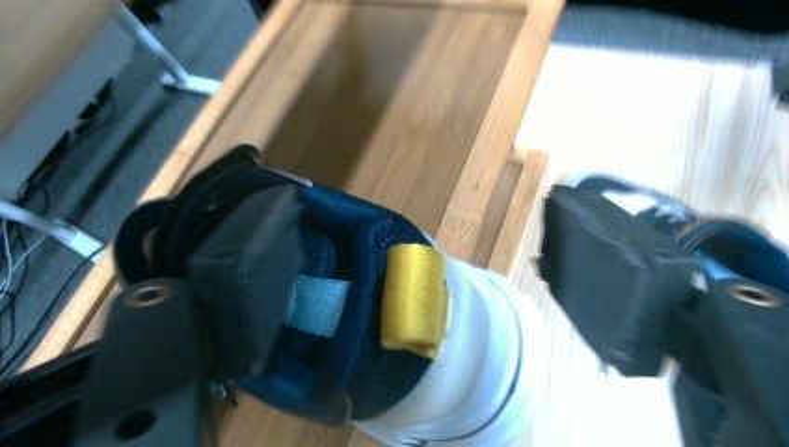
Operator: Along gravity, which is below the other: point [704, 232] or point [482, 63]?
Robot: point [704, 232]
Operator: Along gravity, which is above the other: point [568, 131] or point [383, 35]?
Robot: point [383, 35]
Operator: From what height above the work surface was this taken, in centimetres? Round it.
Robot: 38 centimetres
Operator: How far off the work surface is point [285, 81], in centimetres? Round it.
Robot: 19 centimetres
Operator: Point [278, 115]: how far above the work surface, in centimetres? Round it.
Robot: 19 centimetres
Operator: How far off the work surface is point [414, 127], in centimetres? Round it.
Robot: 19 centimetres
